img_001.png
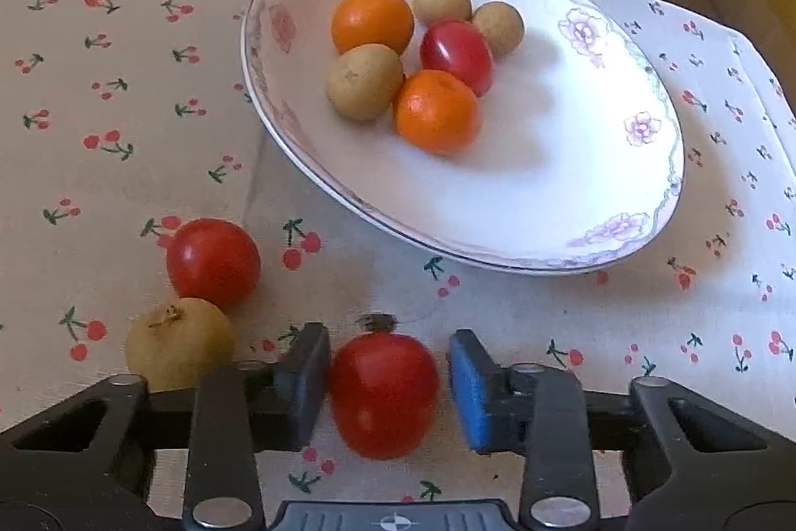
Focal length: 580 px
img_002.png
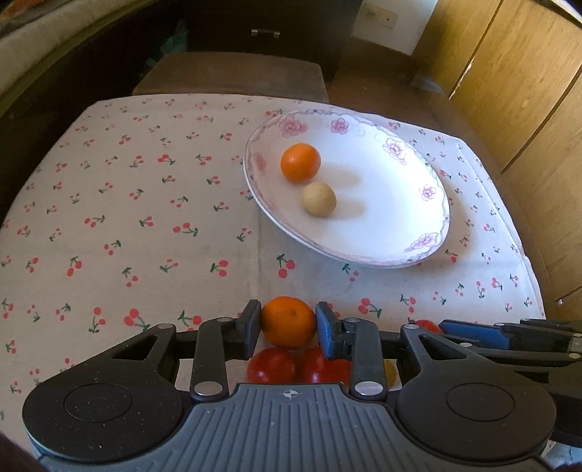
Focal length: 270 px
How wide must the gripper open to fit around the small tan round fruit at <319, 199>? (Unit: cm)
2.7 cm

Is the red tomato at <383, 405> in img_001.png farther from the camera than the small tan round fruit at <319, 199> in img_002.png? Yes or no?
no

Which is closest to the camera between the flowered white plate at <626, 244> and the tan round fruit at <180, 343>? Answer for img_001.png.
the tan round fruit

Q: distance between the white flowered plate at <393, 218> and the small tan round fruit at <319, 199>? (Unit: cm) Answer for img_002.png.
7.7 cm

